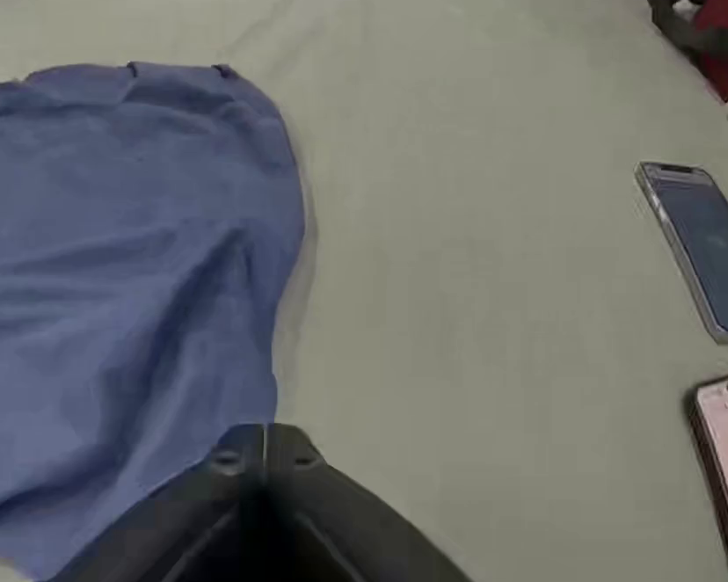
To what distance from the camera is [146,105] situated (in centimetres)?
30.6

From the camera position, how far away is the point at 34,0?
0.519 metres

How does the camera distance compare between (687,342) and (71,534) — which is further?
(687,342)

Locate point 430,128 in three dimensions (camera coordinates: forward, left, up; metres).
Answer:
(0.334, -0.049, 0.111)

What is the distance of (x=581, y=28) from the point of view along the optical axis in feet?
1.568

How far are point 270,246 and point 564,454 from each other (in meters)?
0.172

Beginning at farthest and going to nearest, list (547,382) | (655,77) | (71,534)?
(655,77) → (547,382) → (71,534)

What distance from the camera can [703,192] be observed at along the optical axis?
315 mm

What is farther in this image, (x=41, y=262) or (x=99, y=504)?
(x=41, y=262)

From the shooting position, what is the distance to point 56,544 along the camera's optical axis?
155mm

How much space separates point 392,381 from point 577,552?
0.357ft

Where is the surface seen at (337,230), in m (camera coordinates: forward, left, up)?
(0.269, 0.014, 0.032)

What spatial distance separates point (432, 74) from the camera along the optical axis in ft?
1.259

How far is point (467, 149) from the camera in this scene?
32.4 cm

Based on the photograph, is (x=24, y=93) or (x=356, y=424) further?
(x=24, y=93)

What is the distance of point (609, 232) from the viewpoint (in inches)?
11.25

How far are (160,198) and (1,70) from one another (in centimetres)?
31.8

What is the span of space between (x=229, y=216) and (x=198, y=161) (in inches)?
2.21

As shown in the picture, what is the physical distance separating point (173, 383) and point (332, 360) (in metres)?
0.070

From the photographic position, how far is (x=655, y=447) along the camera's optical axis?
205 mm

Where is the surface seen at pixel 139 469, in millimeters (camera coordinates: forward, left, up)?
(178, 85, -74)

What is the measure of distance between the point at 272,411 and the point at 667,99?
1.440 ft

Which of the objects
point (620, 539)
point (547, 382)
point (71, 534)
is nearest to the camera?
point (71, 534)
